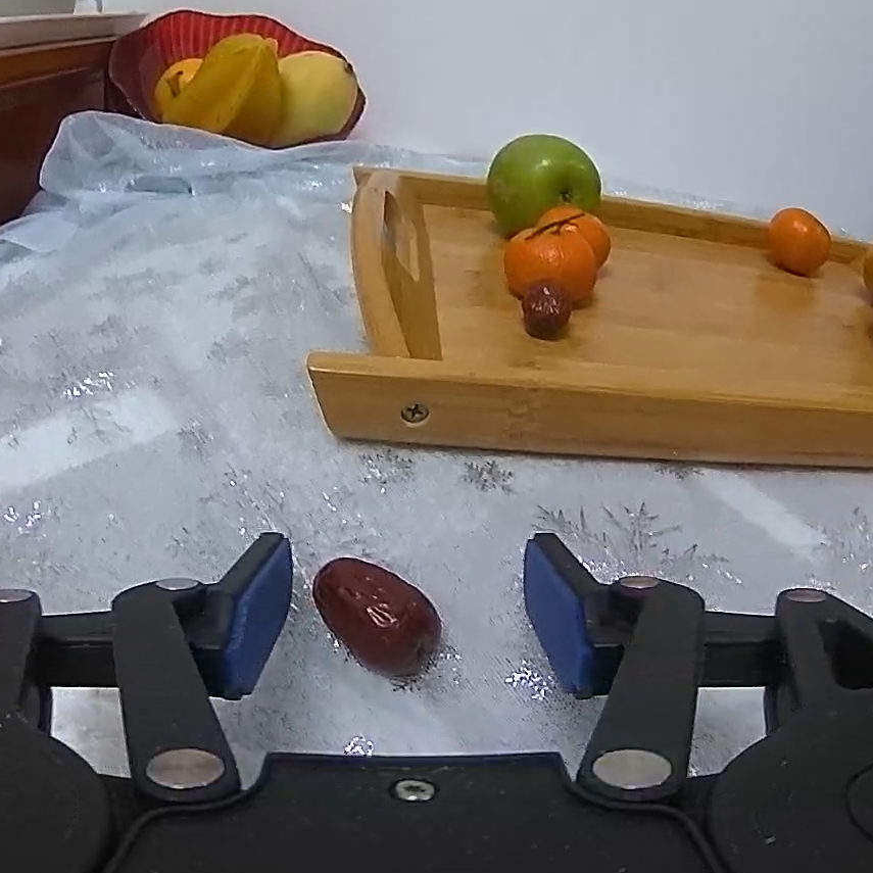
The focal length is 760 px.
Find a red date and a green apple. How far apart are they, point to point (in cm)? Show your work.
Red date: at (374, 612), depth ≈ 15.8 cm
Green apple: at (538, 174), depth ≈ 36.9 cm
Difference in the image plane ≈ 16.4 cm
Depth difference = 36.9 - 15.8 = 21.1 cm
Straight-line distance = √(difference in the image plane² + depth difference²) = √(16.4² + 21.1²) = 26.7 cm
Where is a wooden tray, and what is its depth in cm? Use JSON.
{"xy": [702, 353], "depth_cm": 30.0}
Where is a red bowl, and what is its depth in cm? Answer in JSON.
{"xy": [175, 36], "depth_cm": 61.3}
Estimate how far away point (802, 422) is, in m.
0.230
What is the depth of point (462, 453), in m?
0.233
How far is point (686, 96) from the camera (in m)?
0.735
